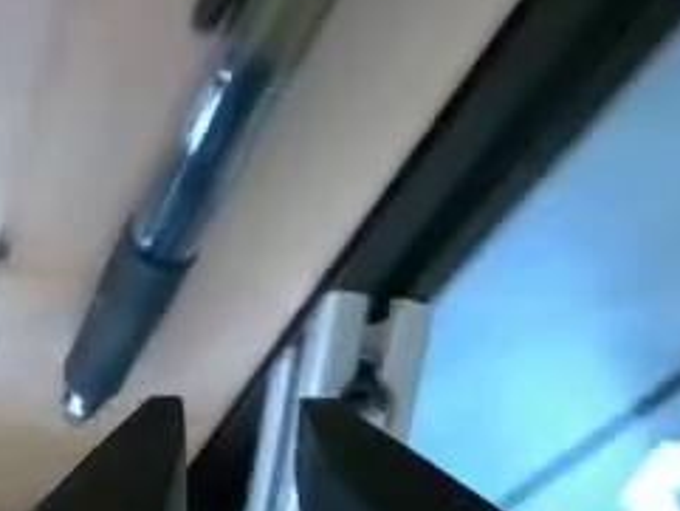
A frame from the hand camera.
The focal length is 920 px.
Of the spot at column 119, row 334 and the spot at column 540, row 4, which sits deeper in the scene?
the spot at column 119, row 334
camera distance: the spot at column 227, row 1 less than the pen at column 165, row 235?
yes
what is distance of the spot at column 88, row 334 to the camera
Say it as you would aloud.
fourteen centimetres
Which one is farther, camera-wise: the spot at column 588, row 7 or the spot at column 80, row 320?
the spot at column 80, row 320
